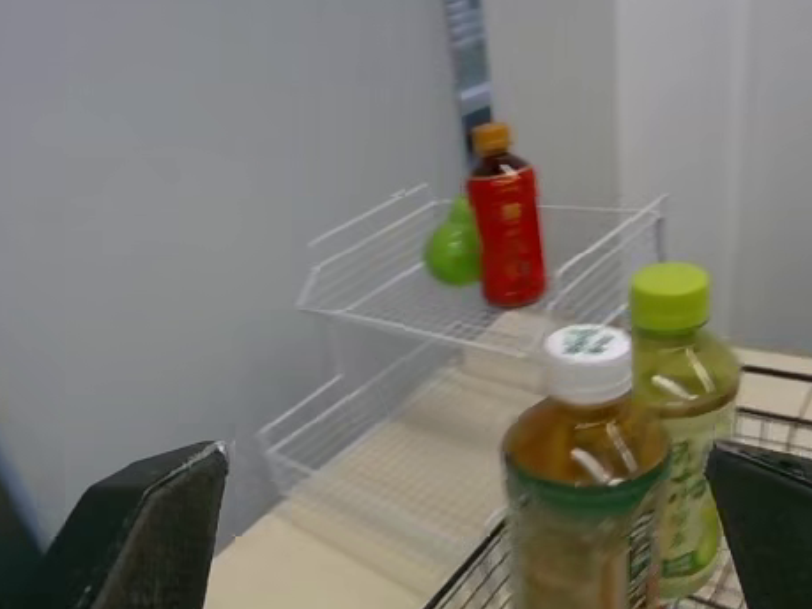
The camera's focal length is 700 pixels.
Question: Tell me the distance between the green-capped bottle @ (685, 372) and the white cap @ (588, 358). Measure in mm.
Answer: 71 millimetres

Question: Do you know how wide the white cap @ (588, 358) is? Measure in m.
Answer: 0.028 metres

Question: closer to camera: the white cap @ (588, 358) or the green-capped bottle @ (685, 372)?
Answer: The white cap

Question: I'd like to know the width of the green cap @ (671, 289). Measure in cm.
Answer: 2.9 centimetres

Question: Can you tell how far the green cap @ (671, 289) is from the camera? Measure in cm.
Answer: 26.7 centimetres

